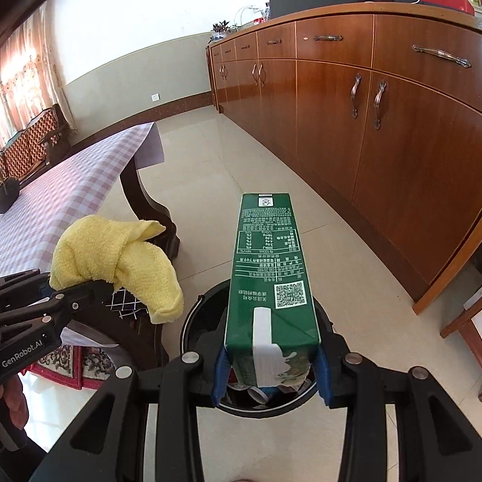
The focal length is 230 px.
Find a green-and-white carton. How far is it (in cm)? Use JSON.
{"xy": [272, 340], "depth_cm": 8.4}
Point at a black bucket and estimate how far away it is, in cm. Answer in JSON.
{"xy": [202, 318], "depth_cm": 38.6}
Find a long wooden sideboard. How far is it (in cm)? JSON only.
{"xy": [406, 112], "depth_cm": 37.3}
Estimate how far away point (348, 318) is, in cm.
59.3
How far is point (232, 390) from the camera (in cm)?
41.8
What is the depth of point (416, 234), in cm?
50.6
